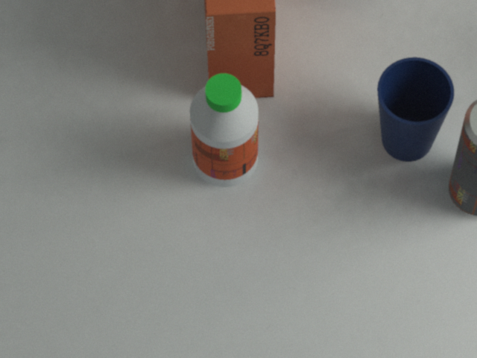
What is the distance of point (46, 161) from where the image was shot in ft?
5.131

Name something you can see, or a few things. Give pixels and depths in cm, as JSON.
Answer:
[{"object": "cup", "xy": [413, 101], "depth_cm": 155.5}]

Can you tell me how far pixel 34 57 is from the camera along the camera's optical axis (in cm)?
161.0

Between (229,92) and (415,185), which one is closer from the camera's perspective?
(229,92)

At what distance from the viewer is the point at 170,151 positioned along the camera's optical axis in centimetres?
156.8

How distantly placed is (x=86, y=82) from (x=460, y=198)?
35.5 cm

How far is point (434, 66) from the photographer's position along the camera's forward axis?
1.501m

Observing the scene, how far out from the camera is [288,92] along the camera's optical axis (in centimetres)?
159.3

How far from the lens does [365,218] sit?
1538 mm

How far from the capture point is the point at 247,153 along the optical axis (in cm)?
150.9

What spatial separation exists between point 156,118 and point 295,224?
0.531 ft

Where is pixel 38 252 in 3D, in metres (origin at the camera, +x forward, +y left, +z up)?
(1.526, 0.173, -0.064)

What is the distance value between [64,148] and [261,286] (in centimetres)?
21.9

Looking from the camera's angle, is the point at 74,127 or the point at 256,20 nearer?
the point at 256,20

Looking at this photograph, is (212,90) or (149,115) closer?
(212,90)

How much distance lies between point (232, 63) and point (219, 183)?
106 millimetres

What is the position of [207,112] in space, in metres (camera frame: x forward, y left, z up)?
(1.464, 0.026, 0.055)

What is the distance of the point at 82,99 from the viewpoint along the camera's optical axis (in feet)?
5.219
